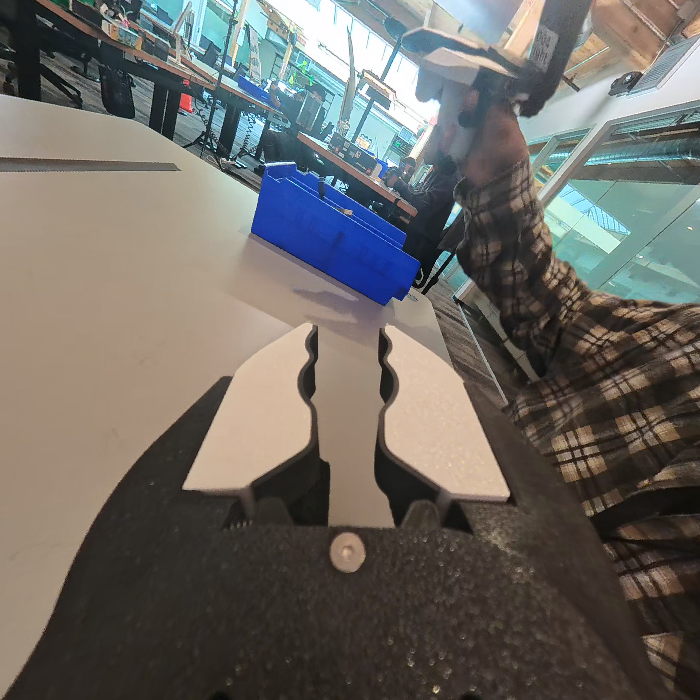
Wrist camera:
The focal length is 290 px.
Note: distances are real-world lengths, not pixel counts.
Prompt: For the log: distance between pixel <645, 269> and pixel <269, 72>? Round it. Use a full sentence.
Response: The distance separating pixel <645, 269> and pixel <269, 72> is roughly 599 centimetres.

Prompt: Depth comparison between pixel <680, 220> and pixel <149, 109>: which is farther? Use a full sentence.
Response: For pixel <680, 220> versus pixel <149, 109>, the deeper object is pixel <149, 109>.

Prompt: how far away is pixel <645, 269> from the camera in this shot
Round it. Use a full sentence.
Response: Seen from the camera, pixel <645, 269> lies at a depth of 228 centimetres.

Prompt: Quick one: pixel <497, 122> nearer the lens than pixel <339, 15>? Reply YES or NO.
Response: YES

